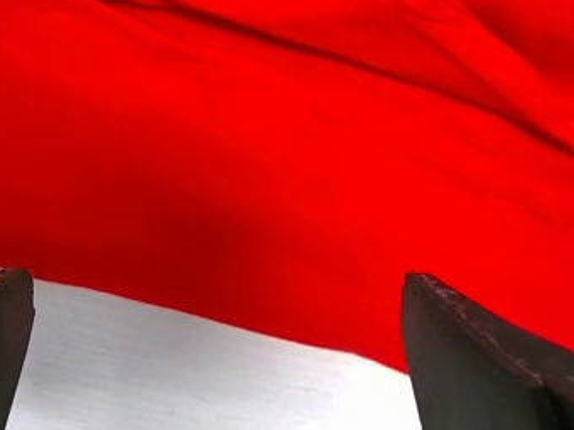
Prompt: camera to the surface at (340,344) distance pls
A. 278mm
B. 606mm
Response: A

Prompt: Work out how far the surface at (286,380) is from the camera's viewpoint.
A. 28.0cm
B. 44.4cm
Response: A

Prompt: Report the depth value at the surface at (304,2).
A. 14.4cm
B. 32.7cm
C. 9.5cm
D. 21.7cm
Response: D

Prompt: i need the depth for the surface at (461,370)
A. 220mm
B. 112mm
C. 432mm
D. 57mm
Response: B

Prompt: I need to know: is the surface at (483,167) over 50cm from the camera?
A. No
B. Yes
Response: A

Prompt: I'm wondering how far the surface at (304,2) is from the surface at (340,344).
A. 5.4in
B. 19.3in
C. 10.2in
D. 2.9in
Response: A

